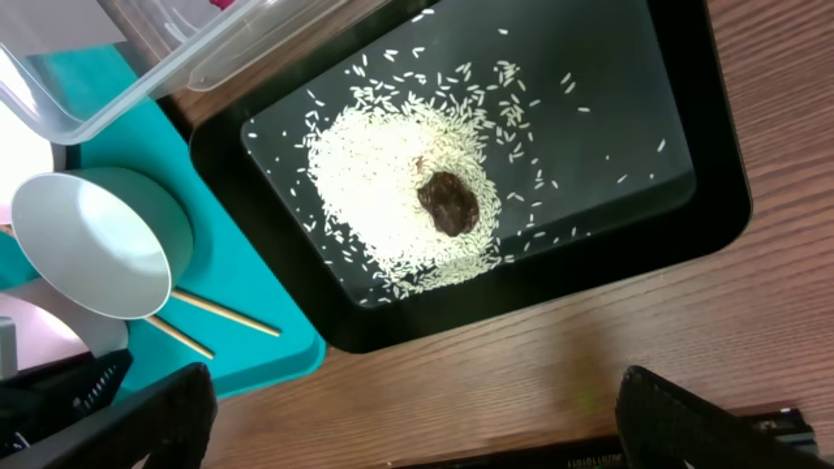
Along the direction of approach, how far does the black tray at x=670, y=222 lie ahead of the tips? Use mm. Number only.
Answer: 159
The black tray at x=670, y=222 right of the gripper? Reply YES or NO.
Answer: YES
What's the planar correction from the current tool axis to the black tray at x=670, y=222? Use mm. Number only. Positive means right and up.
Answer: [152, -27]
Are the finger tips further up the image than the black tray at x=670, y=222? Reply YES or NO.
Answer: NO
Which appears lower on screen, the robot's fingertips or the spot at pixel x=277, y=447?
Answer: the spot at pixel x=277, y=447
